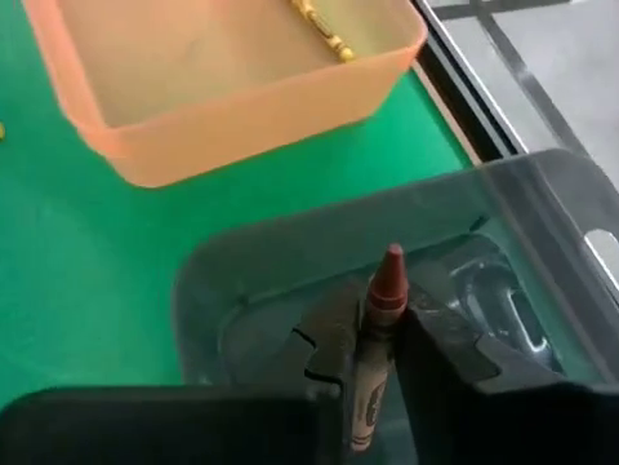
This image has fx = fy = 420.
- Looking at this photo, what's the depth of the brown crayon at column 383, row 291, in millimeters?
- 86 millimeters
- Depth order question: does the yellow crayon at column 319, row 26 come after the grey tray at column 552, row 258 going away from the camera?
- yes
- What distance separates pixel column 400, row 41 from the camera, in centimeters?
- 24.7 centimeters
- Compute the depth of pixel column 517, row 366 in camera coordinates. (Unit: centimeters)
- 6.2 centimeters
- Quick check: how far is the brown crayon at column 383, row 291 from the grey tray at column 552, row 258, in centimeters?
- 18.2 centimeters
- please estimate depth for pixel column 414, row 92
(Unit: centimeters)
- 29.5 centimeters
